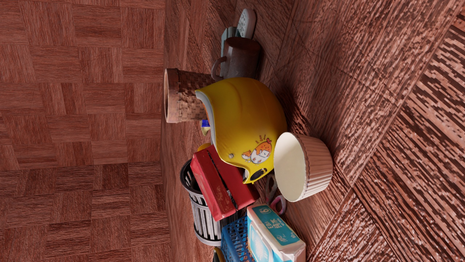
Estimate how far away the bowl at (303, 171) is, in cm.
56.1
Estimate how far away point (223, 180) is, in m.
0.69
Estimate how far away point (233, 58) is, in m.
0.76
